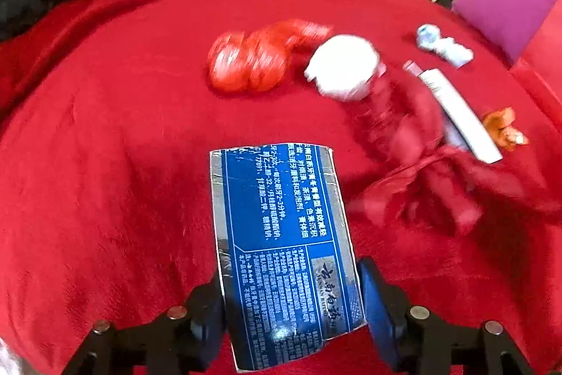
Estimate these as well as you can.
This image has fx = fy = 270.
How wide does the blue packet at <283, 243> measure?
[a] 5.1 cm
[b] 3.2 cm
a
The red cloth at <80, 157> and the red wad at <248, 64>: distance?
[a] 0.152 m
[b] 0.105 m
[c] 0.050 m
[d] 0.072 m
a
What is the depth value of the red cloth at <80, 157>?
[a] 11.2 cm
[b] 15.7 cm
b
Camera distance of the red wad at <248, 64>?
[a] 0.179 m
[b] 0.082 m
a
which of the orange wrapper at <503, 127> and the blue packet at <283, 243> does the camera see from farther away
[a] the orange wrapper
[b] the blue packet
a
